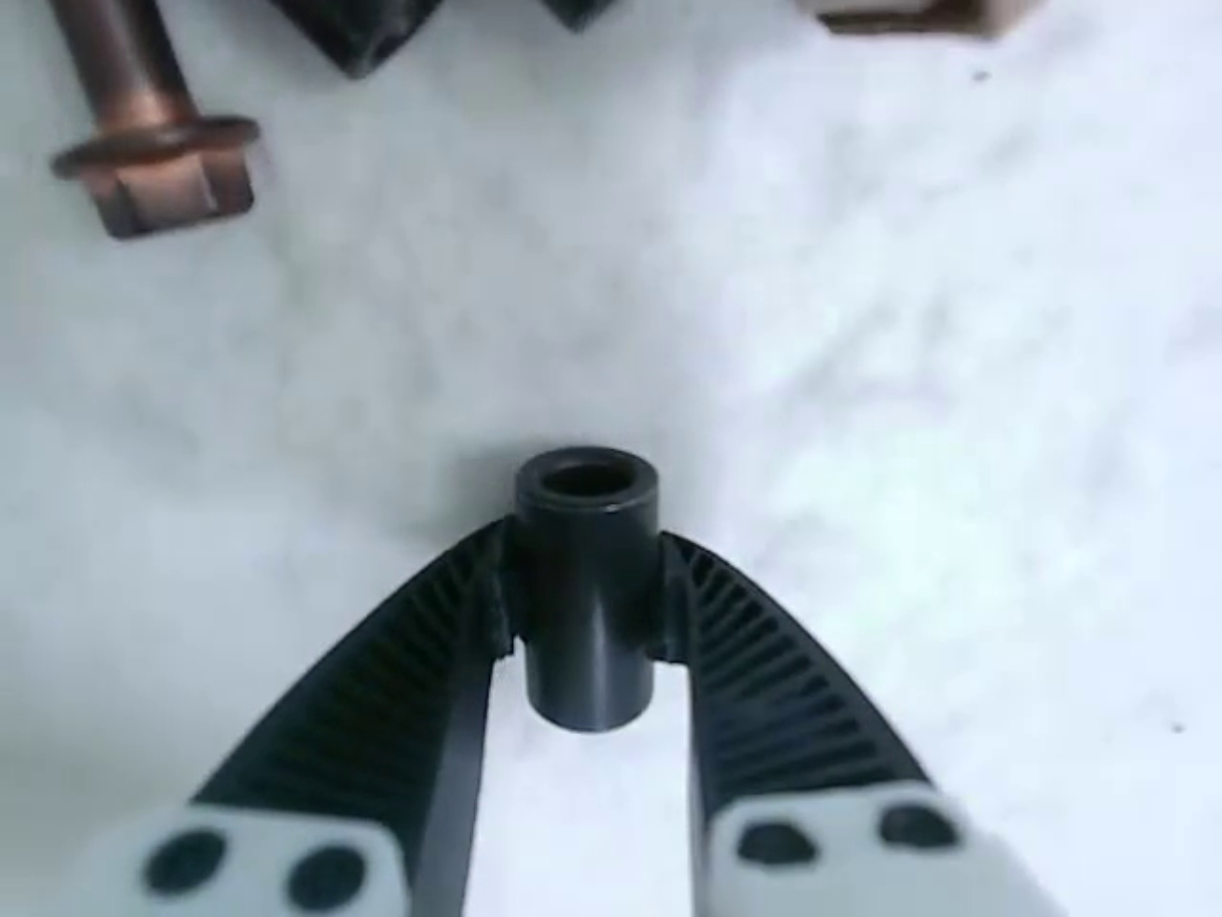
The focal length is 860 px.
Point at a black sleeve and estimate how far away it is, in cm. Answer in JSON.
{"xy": [587, 619], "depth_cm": 12.4}
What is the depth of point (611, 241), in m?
0.12
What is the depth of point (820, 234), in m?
0.12
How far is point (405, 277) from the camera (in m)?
0.12
